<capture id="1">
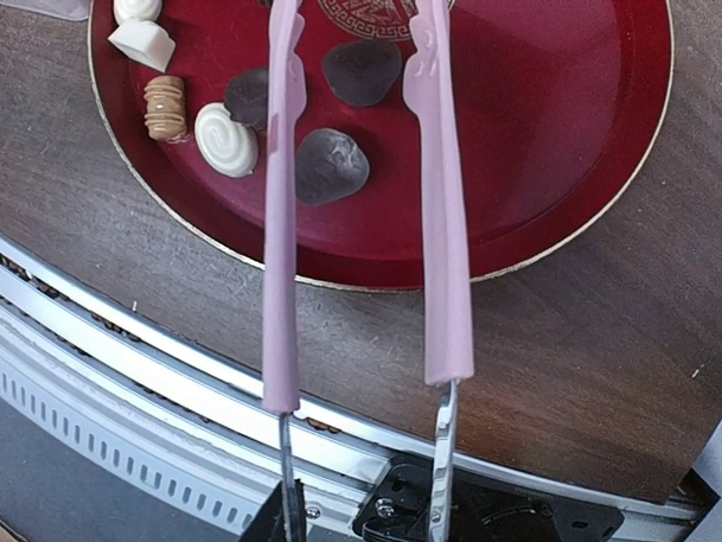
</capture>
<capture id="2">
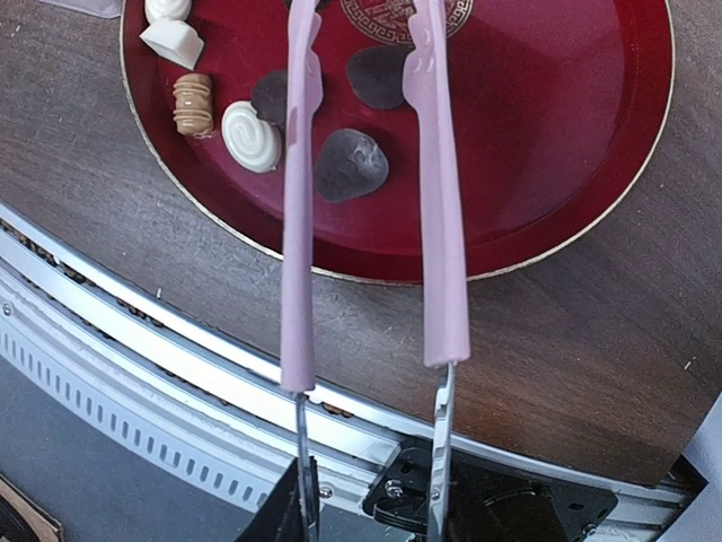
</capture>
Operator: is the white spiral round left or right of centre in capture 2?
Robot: Left
